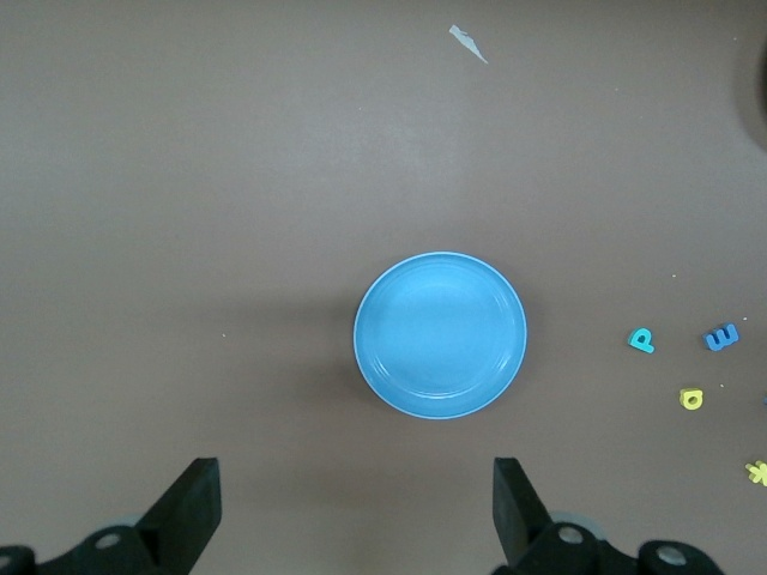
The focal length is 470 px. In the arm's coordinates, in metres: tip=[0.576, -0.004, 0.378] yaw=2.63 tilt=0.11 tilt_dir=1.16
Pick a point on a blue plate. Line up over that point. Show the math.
Blue plate: pixel (440, 328)
Going straight down, the gripper lands at: (374, 286)
Gap right in the picture: about 0.075 m
Gap up in the picture: about -0.054 m
Picture right, in the arm's axes = (cos(yaw), sin(yaw)) = (cos(2.63), sin(2.63)) = (-0.872, 0.490)
Picture up, in the arm's axes = (-sin(yaw), cos(yaw)) = (-0.490, -0.872)
Move = gap right * picture right + gap up * picture up = 0.075 * (-0.872, 0.490) + (-0.054) * (-0.490, -0.872) = (-0.039, 0.084) m
Goal = tip + move = (0.576, -0.004) + (-0.039, 0.084) = (0.537, 0.080) m
Length of the move = sqrt((-0.039)^2 + 0.084^2) = 0.093 m
Lined up already (within 0.02 m)? 0.093 >= 0.02, so no
